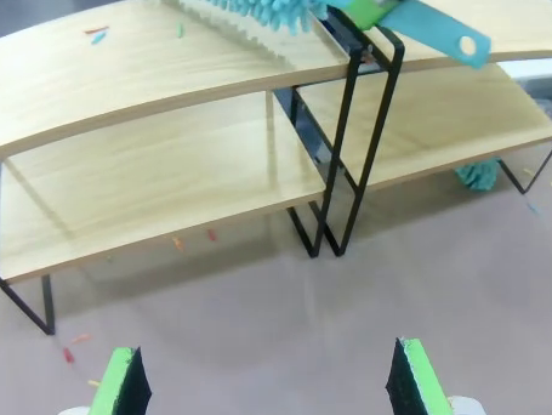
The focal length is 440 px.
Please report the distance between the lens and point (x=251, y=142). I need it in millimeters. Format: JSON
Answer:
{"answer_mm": 565}
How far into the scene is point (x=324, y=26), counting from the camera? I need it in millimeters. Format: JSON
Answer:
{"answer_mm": 404}
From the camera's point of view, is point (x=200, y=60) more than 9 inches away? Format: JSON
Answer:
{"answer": true}
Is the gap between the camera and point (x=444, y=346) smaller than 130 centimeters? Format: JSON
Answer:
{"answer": true}
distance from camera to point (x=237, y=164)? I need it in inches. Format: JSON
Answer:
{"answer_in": 21.3}
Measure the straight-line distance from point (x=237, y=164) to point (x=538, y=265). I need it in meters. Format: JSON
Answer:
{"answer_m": 0.528}
